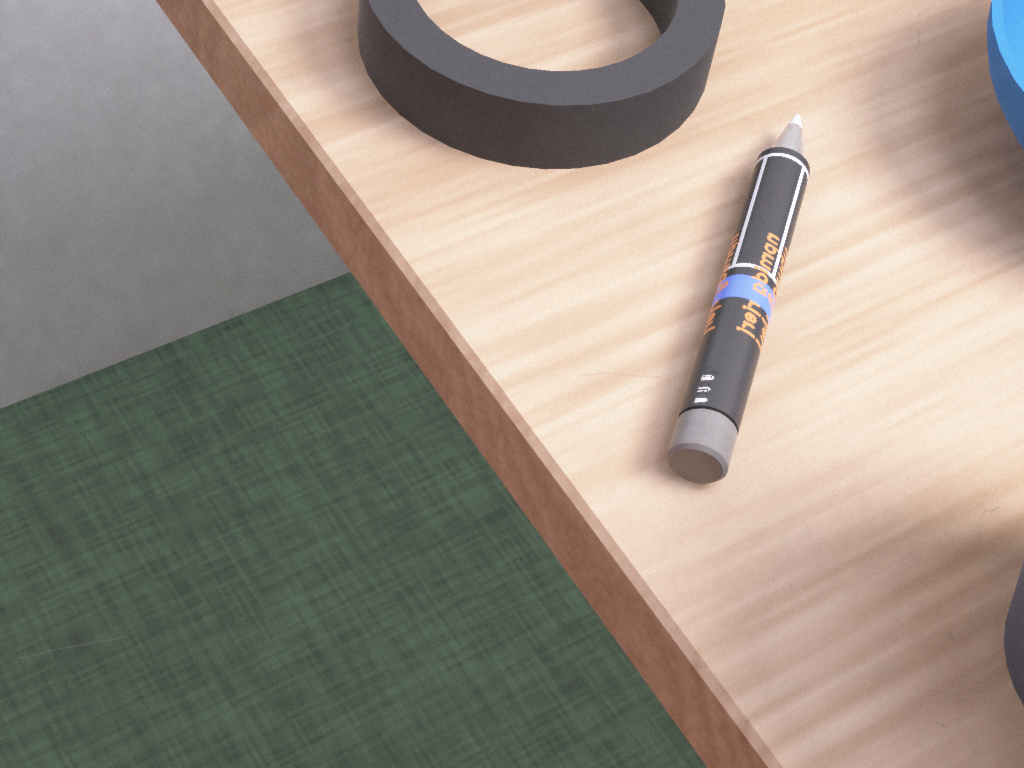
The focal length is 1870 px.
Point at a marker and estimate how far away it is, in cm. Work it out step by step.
Location: (740, 312)
Edge pixels: (717, 290), (772, 306)
Apparent size = √((772 − 717)² + (306 − 290)²) = 57 px
True size ≈ 1.4 cm
Depth = focal length × true size ÷ apparent size = 1870 × 1.4 ÷ 57 = 45.9 cm
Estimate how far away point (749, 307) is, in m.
0.466
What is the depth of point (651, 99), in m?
0.500
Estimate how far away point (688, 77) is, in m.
0.506
